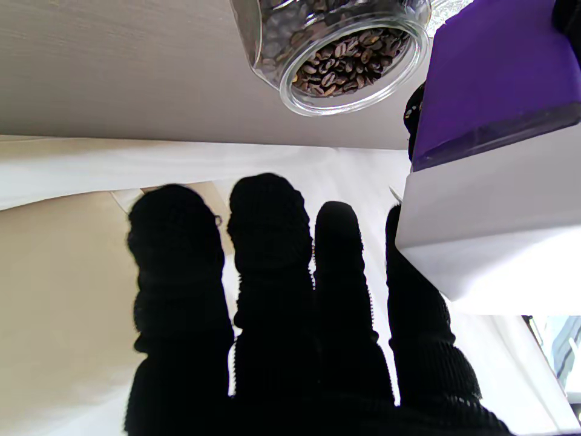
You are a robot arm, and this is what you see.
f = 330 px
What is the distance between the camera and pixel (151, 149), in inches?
About 17.0 in
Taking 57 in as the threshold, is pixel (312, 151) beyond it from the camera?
Nope
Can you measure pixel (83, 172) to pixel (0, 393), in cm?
About 20.7 cm
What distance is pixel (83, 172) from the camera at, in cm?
About 37.7 cm
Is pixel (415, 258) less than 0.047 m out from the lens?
Nope
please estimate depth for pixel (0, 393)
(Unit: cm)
About 28.1 cm
